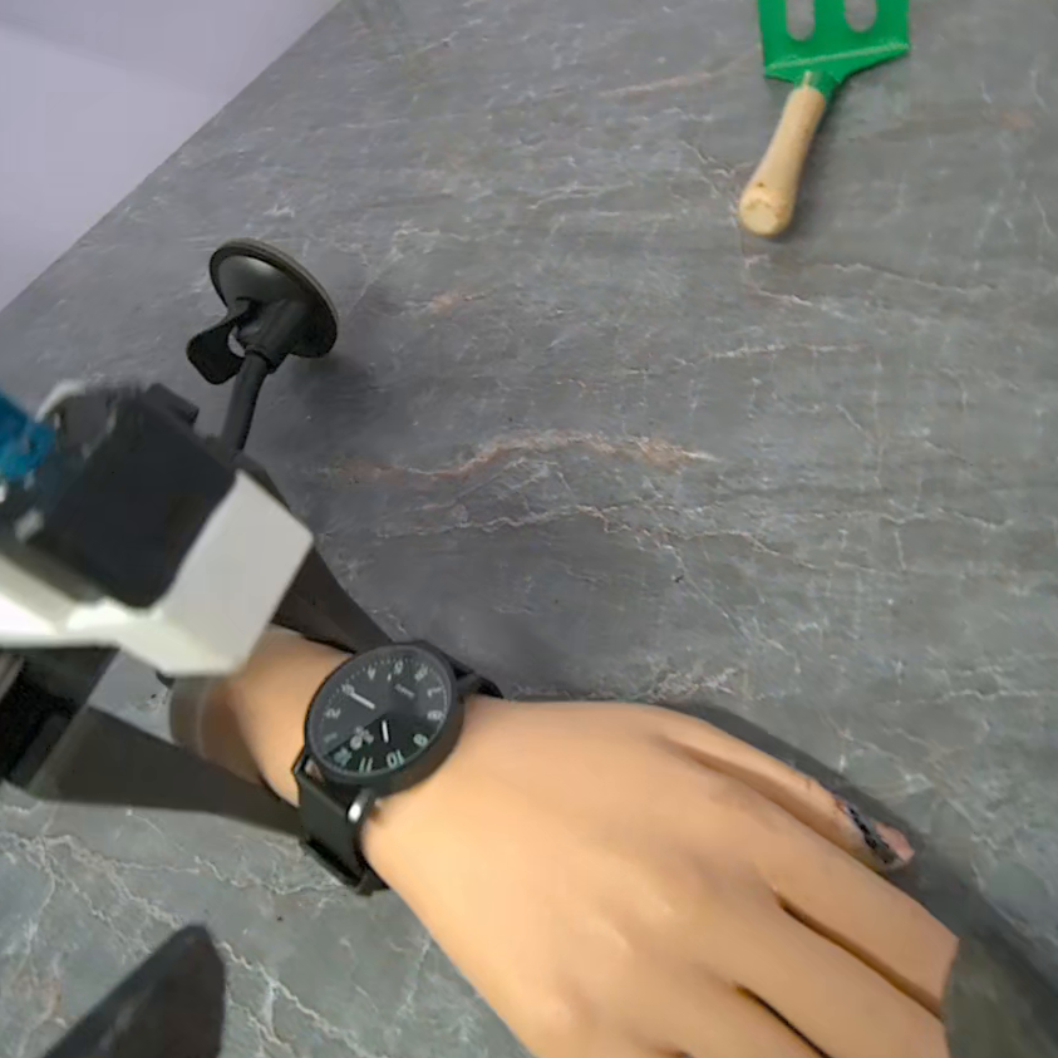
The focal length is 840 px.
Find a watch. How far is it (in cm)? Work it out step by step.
Location: (387, 708)
Edge pixels: (306, 715), (419, 781)
Size in pixels = √((419 - 306)² + (781 - 715)²) = 131 px
Real size ≈ 3.5 cm
Depth = focal length × real size / size in pixels = 840 × 3.5 / 131 = 22.4 cm
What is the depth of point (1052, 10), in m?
0.385
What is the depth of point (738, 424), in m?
0.309
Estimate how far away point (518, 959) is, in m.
0.188
